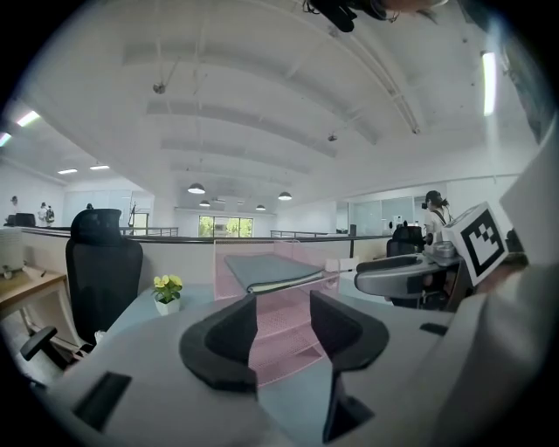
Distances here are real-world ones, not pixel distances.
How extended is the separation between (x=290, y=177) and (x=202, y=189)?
129.86 inches

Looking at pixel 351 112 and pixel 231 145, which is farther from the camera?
pixel 231 145

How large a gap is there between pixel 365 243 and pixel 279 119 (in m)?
3.230

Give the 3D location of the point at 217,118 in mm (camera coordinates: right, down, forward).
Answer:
(-1485, -2483, 2383)

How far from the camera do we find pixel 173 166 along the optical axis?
3.745 meters

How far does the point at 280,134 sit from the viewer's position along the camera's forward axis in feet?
9.957

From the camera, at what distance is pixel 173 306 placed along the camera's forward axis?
0.336 metres

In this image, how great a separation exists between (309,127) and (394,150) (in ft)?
7.361

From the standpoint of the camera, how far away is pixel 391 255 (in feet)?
3.932

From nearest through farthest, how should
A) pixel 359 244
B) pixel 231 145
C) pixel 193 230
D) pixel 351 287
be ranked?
pixel 351 287 < pixel 359 244 < pixel 231 145 < pixel 193 230

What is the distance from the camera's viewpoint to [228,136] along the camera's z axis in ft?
10.227

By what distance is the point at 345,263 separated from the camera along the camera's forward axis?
1.112 meters

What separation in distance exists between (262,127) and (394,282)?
3723 mm

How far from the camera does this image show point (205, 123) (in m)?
2.546

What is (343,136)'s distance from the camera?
2985mm

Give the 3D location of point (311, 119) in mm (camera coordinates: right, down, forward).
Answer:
(691, -2498, 2573)

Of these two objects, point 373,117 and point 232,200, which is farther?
point 232,200
